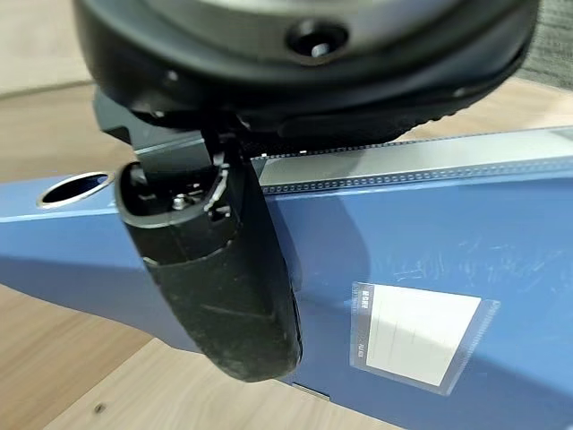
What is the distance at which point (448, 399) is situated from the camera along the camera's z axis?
15.0 centimetres

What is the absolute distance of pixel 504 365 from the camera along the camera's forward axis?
12.4cm

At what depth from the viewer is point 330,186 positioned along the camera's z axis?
0.079 meters

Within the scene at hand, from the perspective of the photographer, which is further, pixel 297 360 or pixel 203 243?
pixel 297 360

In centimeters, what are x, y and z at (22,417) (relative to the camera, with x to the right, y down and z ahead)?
(-26.7, 19.6, 27.0)

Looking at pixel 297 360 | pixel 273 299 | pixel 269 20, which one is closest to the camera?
pixel 269 20

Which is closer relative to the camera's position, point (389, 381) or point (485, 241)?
point (485, 241)

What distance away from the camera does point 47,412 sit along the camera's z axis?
293 mm

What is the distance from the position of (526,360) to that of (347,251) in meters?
0.103

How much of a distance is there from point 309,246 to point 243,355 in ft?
0.134

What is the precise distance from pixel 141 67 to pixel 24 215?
11.1 cm

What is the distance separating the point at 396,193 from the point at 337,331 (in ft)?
0.259

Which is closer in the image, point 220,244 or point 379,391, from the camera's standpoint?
point 220,244

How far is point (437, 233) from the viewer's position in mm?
85

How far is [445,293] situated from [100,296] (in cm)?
16.5

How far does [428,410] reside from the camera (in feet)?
0.519

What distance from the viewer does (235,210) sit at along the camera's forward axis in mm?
62

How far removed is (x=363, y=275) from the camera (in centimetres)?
10.1

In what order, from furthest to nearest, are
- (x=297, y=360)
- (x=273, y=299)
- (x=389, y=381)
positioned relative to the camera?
(x=389, y=381) > (x=297, y=360) > (x=273, y=299)

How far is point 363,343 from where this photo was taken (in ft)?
0.436

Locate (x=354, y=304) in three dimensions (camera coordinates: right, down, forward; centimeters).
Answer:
(2.9, 3.3, 11.3)

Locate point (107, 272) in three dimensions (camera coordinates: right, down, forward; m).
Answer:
(-0.085, 0.023, 0.131)

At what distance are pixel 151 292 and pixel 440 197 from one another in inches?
5.27
